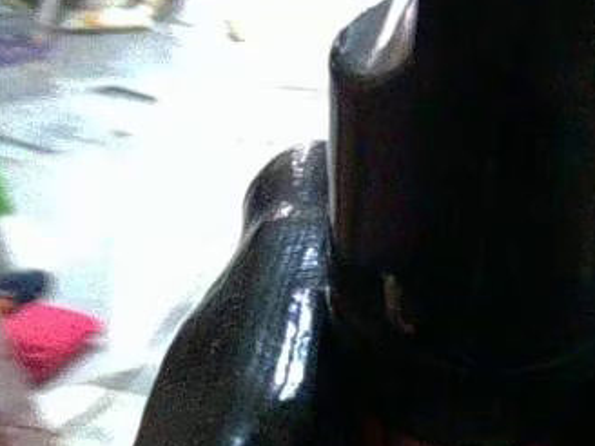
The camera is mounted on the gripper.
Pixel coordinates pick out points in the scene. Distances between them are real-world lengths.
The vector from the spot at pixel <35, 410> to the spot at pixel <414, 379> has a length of 103.8cm.
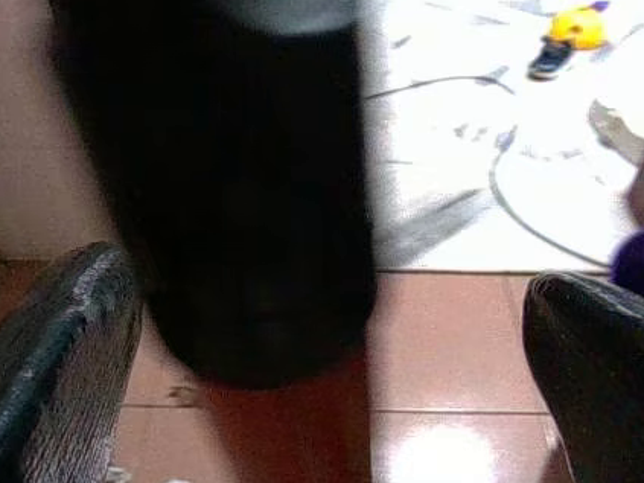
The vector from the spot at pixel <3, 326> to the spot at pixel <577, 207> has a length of 125.9cm.
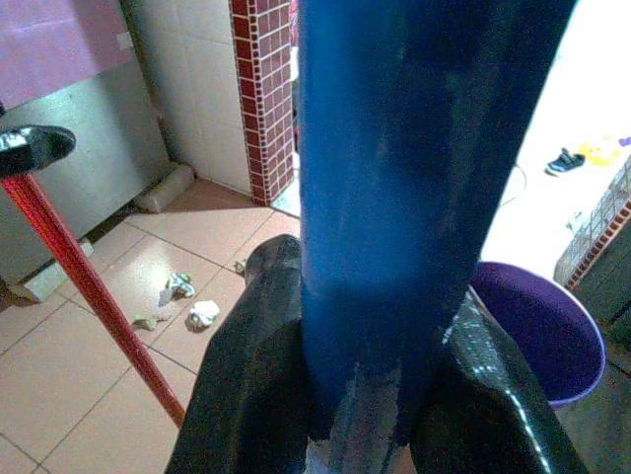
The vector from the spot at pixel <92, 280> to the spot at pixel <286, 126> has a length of 96.0cm.
